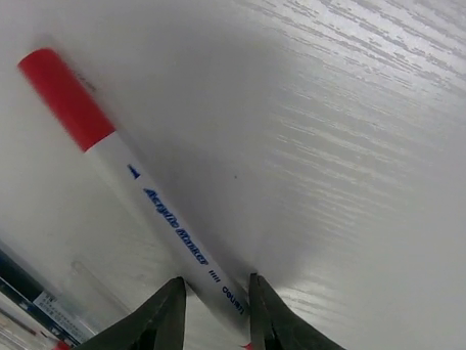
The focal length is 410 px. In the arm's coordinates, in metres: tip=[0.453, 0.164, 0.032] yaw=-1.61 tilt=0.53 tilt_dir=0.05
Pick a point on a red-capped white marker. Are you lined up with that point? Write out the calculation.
Red-capped white marker: at (52, 80)
Spot straight below the gripper: (216, 284)
Gap right in the picture ≈ -0.047 m
Gap up in the picture ≈ 0.071 m
Picture right, in the arm's axes = (cos(yaw), sin(yaw)) = (cos(-1.61), sin(-1.61)) = (-0.039, -0.999)
Picture up, in the arm's axes = (-sin(yaw), cos(yaw)) = (0.999, -0.039)
Move = gap right × picture right + gap up × picture up = -0.047 × (-0.039, -0.999) + 0.071 × (0.999, -0.039) = (0.073, 0.044) m
Target = tip + move = (0.453, 0.164) + (0.073, 0.044) = (0.526, 0.208) m
Length of the move = √(0.073² + 0.044²) = 0.085 m
Lined up (within 0.02 m)? 0.085 ≥ 0.02, so no
